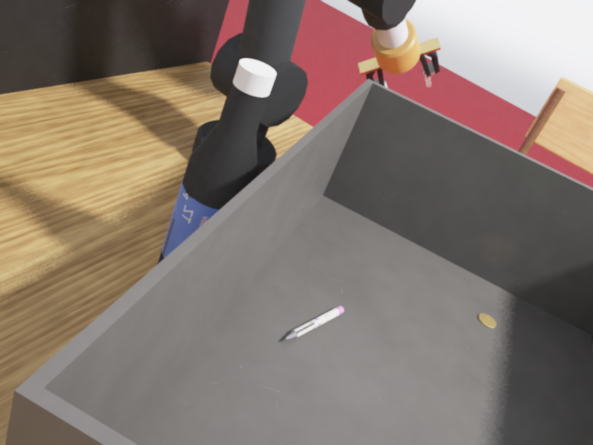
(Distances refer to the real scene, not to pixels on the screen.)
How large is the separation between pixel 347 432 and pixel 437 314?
0.764 ft

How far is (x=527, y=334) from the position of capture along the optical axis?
2.457 feet

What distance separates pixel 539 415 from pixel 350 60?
381.1cm

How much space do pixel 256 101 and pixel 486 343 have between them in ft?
1.296

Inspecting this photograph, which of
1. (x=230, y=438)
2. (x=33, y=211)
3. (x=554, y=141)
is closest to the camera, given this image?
(x=230, y=438)

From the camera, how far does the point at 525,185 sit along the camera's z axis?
29.53 inches

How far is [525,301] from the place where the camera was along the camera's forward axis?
809 millimetres

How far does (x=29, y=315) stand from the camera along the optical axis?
1.692 feet

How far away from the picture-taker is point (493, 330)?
0.730 metres

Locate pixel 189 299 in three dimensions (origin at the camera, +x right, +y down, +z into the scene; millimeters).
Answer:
(-73, 52, 433)

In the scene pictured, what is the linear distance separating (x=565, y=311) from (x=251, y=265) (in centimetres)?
43.4

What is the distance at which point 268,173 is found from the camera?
1.601 feet

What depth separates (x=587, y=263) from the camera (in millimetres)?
763

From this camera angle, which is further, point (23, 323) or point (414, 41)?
point (414, 41)

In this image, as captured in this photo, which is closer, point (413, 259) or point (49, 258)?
point (49, 258)

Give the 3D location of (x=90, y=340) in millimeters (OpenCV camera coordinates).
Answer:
(-96, 55, 297)

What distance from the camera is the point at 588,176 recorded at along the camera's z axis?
4.005 meters
